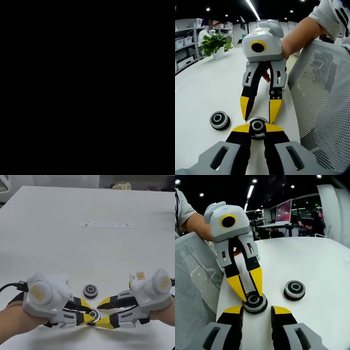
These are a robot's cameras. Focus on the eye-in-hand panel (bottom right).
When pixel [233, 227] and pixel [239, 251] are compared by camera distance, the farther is pixel [239, 251].
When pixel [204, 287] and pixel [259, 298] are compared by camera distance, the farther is pixel [204, 287].
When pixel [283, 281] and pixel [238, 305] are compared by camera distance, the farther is pixel [283, 281].
